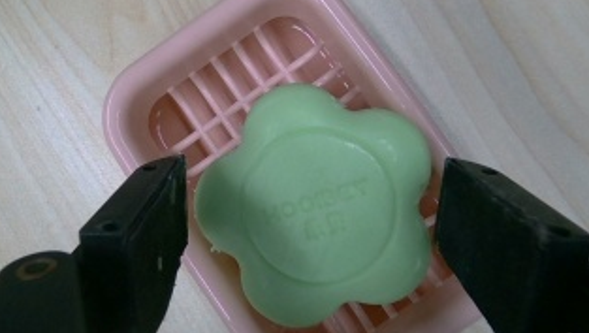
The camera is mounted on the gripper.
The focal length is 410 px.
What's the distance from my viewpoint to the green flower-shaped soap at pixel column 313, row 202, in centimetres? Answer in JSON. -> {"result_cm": 10.3}
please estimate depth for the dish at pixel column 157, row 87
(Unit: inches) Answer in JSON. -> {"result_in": 4.9}
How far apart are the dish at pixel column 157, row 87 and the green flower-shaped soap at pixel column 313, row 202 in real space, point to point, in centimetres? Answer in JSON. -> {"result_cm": 6.3}
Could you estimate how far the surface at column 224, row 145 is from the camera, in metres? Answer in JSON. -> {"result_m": 0.138}
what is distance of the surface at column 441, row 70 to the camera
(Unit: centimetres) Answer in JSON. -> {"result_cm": 15.4}
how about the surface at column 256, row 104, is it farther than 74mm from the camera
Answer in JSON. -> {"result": true}
